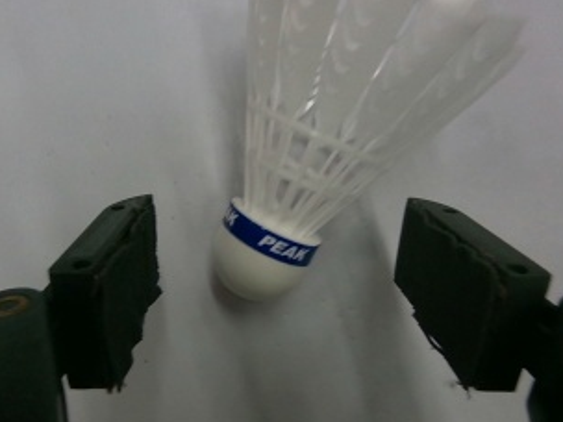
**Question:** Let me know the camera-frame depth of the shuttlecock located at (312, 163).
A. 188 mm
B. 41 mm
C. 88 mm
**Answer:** C

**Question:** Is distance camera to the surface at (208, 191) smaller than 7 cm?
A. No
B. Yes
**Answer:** A

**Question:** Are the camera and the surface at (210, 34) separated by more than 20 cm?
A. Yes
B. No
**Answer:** B

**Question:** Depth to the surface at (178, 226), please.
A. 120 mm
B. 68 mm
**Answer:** A

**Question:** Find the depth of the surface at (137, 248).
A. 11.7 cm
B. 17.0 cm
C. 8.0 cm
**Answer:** C

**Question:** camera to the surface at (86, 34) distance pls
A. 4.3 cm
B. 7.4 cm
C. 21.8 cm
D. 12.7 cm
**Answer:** D

